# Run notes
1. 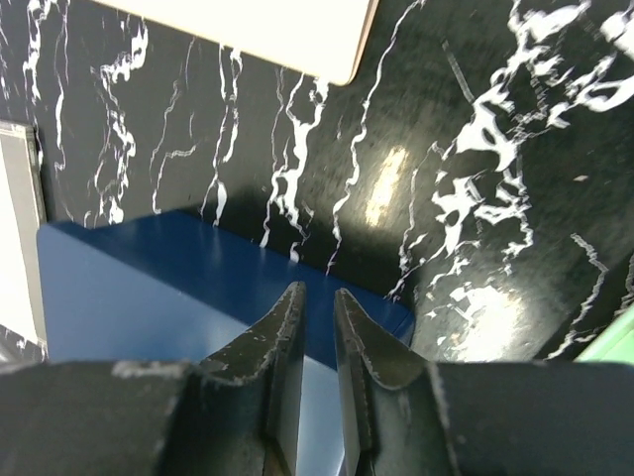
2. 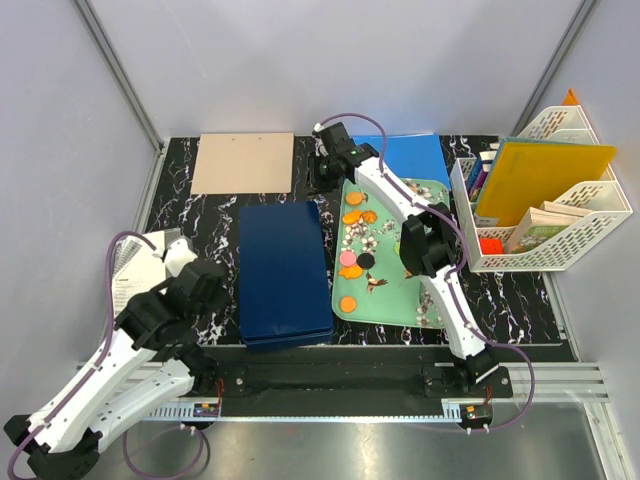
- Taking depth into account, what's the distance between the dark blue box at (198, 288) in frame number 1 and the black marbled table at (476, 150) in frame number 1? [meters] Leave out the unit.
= 0.149
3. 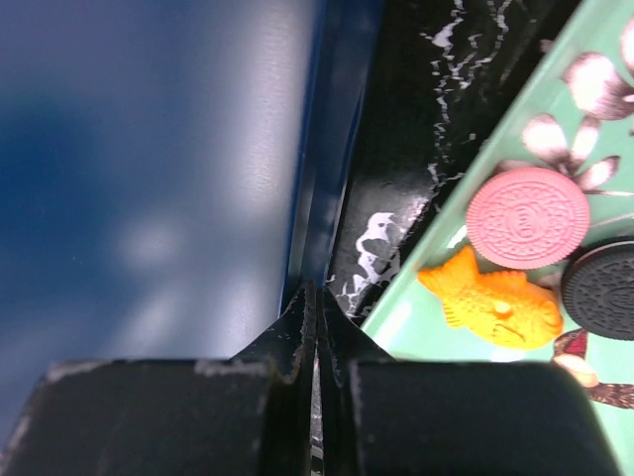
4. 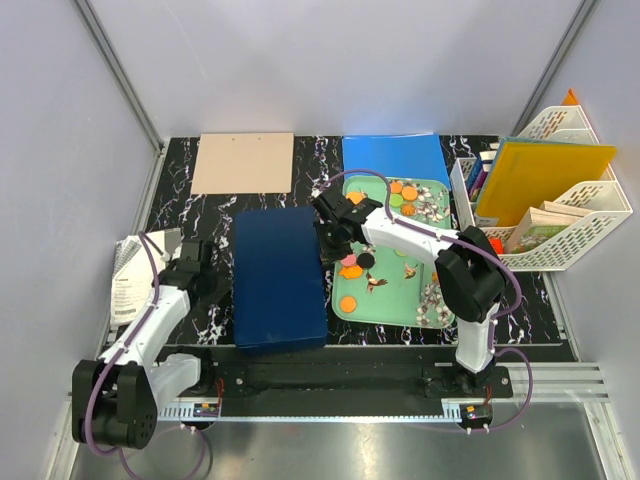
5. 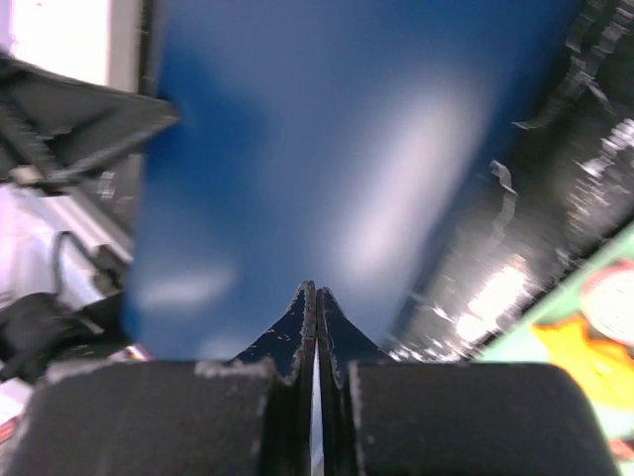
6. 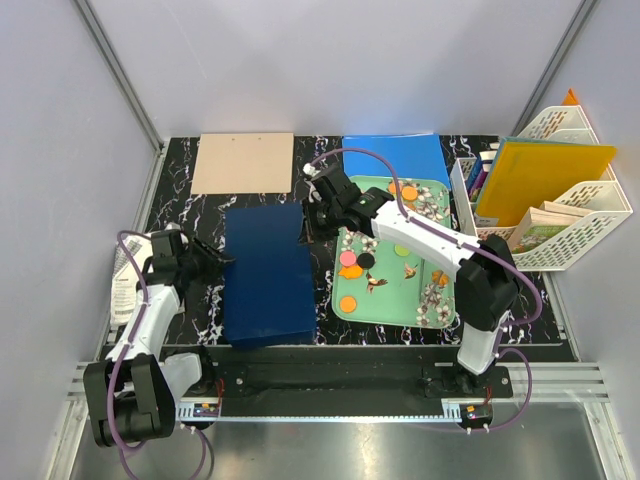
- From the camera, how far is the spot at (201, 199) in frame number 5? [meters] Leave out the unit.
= 0.279
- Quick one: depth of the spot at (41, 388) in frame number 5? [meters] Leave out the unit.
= 0.033
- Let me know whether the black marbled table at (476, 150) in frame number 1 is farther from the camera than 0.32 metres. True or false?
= false
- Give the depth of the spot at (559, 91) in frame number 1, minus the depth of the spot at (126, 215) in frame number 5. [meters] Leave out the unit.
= -0.288
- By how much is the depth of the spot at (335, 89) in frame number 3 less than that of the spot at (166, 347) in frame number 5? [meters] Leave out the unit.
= 0.203
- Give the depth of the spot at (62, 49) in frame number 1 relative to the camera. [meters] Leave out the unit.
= 0.319
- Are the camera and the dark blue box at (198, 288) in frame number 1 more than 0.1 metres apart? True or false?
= true
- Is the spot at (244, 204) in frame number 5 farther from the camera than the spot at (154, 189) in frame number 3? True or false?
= true
